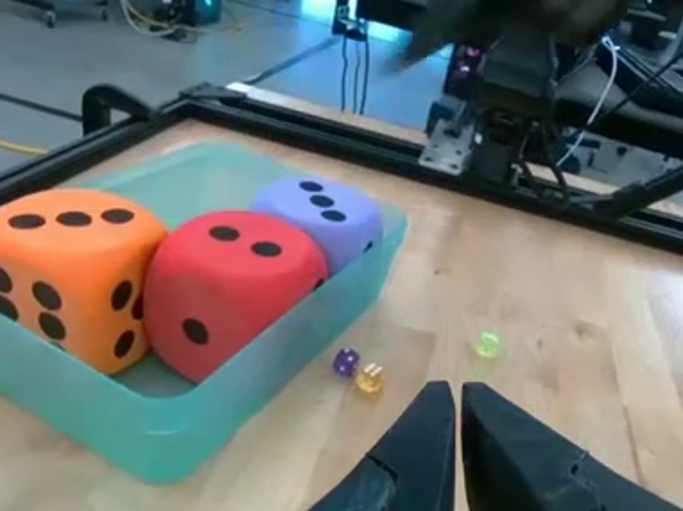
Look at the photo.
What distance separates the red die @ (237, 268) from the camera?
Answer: It's 30.0 cm away.
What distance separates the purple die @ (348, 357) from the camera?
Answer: It's 37.3 cm away.
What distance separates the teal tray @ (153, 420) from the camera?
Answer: It's 24.9 cm away.
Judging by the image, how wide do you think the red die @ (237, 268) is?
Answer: It's about 9.9 cm across.
